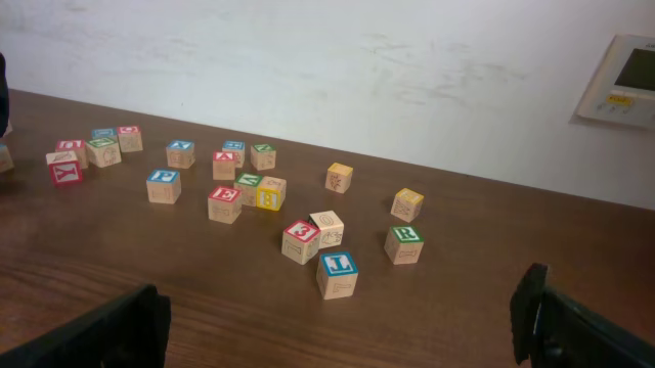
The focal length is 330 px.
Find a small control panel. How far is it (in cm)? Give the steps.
Location: (625, 76)
Endpoints: (615, 122), (629, 35)
Size in pixels = √((629 - 615)² + (122 - 35)²) = 88 px
Actual size ≈ 12.6 cm
Depth = focal length · actual size / size in pixels = 330 · 12.6 / 88 = 47.2 cm
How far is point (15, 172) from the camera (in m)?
0.423
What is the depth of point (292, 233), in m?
0.344
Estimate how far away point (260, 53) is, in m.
0.569
